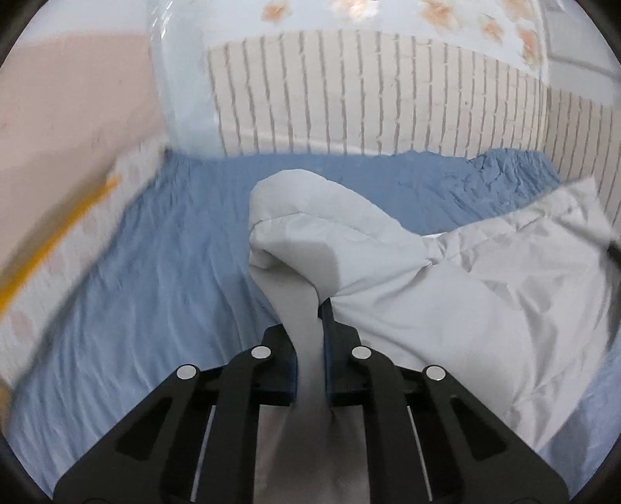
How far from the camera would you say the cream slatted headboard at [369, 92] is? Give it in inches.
35.3 in.
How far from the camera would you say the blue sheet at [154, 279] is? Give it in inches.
20.1 in.
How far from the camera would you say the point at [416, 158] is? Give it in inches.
38.7 in.
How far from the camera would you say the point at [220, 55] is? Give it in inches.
30.1 in.
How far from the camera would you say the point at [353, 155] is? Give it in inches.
40.2 in.
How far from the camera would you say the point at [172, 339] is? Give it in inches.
15.2 in.
